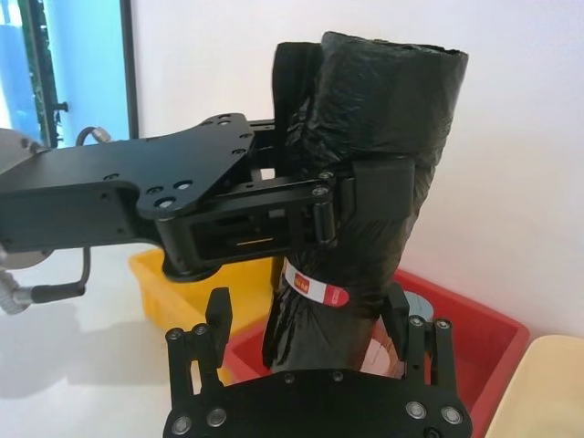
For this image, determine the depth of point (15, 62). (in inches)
~52.9 in
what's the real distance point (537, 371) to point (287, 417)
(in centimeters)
~33.6 cm
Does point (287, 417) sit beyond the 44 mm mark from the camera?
yep
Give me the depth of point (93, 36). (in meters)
~0.998 m
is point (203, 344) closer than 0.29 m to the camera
yep
